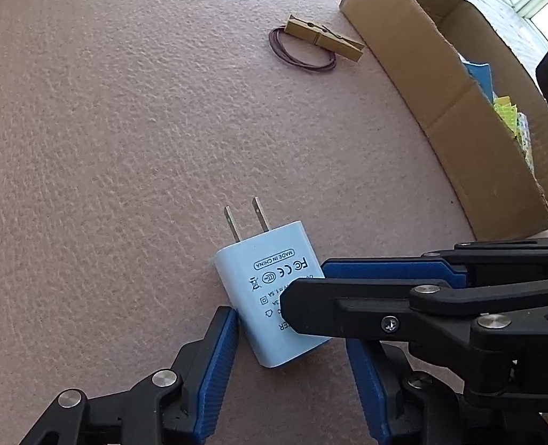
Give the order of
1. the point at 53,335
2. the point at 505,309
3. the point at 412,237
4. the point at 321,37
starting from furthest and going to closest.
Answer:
the point at 321,37, the point at 412,237, the point at 53,335, the point at 505,309

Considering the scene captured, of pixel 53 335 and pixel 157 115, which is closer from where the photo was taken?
pixel 53 335

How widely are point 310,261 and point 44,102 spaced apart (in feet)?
0.518

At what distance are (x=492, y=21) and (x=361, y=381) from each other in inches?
33.96

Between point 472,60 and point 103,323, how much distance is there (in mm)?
415

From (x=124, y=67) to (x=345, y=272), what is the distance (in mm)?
160

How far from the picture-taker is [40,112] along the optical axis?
133 millimetres

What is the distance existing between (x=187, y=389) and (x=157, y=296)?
57mm

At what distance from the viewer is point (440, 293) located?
0.073 metres

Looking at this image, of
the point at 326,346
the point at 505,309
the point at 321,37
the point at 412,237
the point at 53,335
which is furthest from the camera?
the point at 321,37

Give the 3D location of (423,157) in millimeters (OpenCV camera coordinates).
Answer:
(105, -46, 213)

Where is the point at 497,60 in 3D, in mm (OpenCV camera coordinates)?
(245, -184, 271)

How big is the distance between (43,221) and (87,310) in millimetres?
44

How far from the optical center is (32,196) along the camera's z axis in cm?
11.9

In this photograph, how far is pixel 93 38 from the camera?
158mm

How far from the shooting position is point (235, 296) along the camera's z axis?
115 millimetres

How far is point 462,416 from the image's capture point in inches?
2.30

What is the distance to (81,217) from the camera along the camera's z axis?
0.125 meters

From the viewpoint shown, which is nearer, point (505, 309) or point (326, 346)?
point (505, 309)

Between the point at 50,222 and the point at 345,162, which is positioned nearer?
the point at 50,222

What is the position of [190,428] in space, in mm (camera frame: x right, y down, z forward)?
(-20, 48, 65)

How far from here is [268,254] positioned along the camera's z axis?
11.8 cm

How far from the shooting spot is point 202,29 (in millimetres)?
189
